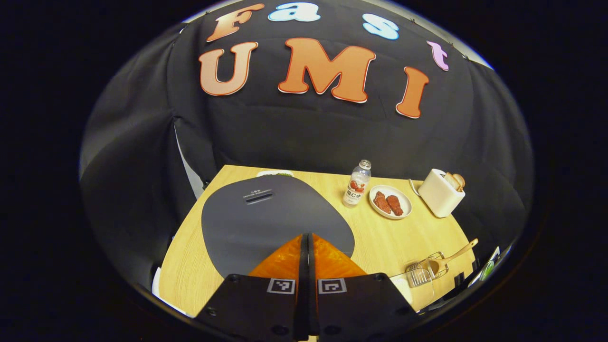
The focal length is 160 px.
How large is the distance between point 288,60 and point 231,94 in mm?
258

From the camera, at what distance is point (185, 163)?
0.755 metres

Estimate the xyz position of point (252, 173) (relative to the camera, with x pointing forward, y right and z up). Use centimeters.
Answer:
(59.5, -21.2, -0.6)

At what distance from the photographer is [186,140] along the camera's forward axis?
2.021 ft

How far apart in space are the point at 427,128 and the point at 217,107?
942 millimetres

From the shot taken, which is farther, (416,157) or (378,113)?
(416,157)

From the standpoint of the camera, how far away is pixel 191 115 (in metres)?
0.528

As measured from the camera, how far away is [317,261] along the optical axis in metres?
0.092

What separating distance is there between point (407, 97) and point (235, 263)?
749mm

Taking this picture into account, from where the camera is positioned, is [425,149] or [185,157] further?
[185,157]

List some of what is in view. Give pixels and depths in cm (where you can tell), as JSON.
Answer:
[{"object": "table", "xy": [394, 237], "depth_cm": 34.2}, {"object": "rice cooker", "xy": [266, 218]}]

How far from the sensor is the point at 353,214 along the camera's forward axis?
43.2 centimetres

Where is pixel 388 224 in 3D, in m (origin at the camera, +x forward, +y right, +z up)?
(0.392, 0.258, -0.182)

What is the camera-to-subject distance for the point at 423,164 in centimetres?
63.7

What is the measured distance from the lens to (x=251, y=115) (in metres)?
0.518

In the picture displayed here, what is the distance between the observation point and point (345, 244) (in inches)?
5.75

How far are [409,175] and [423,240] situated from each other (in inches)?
18.38

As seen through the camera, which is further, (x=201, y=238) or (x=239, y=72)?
(x=239, y=72)
